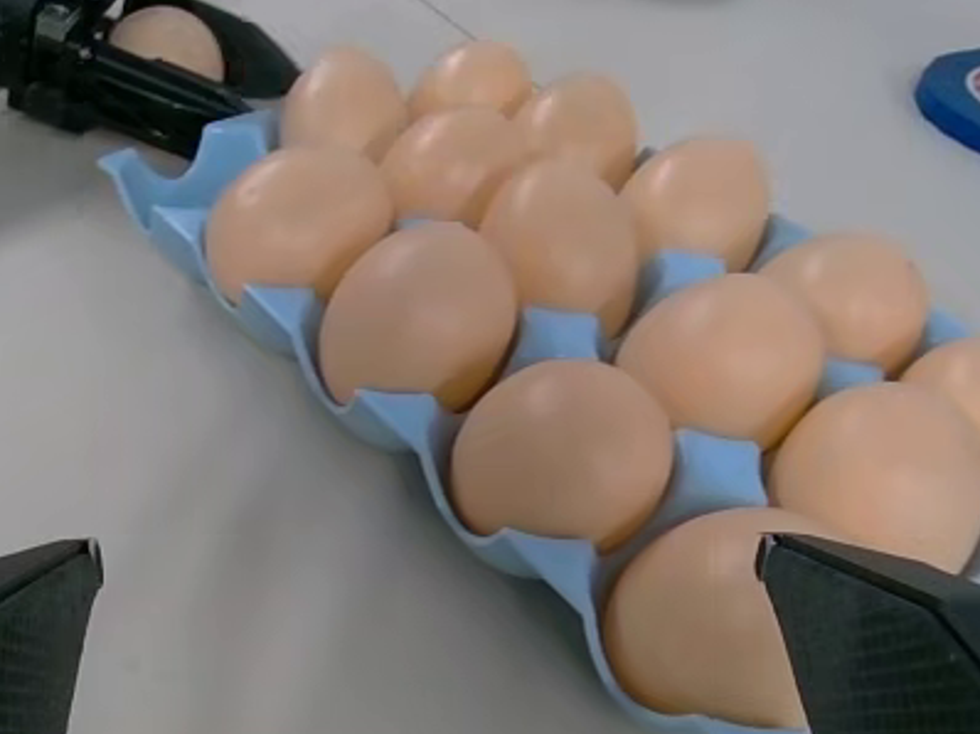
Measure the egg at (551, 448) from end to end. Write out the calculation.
Physical size ≈ 4.3 cm
Edge pixels: (456, 436), (671, 465)
Size in the image = √((671 - 456)² + (465 - 436)²) = 217 px
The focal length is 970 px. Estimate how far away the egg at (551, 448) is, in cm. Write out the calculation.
Depth = focal length · physical size / size in the image = 970 · 4.3 / 217 = 19.2 cm
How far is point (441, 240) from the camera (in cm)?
21.8
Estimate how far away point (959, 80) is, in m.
0.422
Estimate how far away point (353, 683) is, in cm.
19.7
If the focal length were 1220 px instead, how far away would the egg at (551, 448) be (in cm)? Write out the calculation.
Depth = focal length · physical size / size in the image = 1220 · 4.3 / 217 = 24.2 cm
